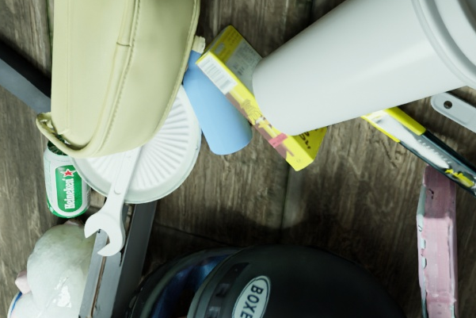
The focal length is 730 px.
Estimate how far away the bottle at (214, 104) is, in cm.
74.2
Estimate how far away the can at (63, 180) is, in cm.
86.9
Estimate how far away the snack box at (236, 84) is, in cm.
71.9
